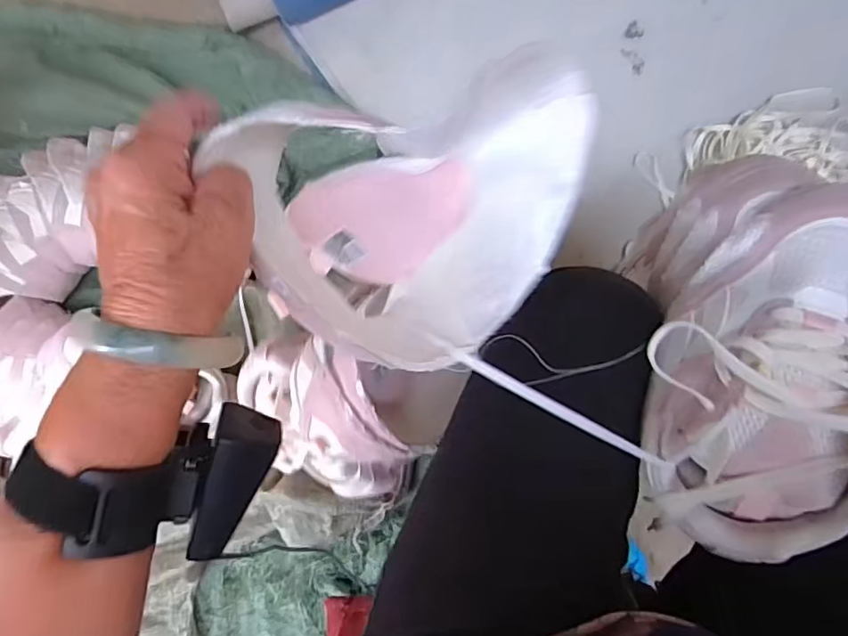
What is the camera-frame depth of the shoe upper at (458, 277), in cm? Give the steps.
Opposite edges: (193, 169), (585, 169)
Actual size parallel to the image plane ≈ 21.7 cm
Apparent size = 585 − 193 = 392 px
Focal length ≈ 550 px
Distance from the camera = focal length × actual size / apparent size = 550 × 21.7 / 392 = 30.4 cm
